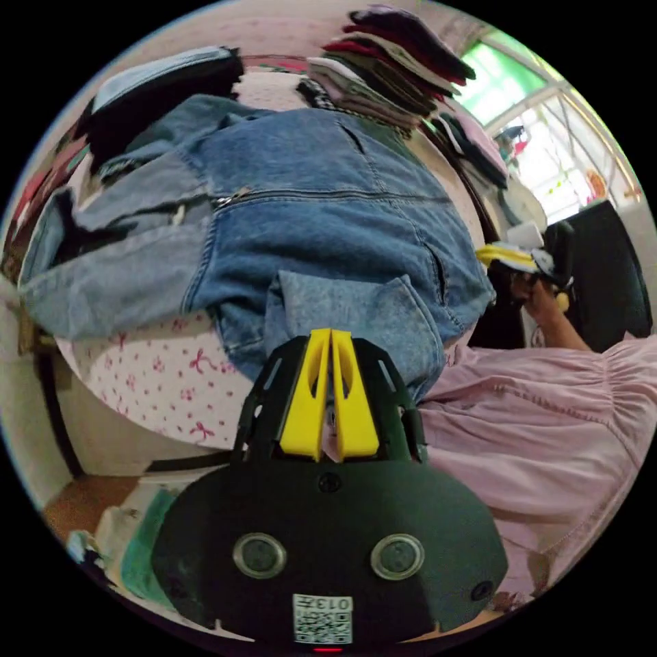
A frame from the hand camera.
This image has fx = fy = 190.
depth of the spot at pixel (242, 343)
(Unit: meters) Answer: approx. 0.202 meters
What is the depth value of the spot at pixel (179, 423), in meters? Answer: approx. 0.175 meters
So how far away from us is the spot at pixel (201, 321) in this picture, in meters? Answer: approx. 0.201 meters
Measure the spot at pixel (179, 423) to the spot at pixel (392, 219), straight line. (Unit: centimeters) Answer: approx. 44.9 centimeters
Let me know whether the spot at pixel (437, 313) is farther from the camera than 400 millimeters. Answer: no
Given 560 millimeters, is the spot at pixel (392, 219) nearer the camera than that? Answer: yes
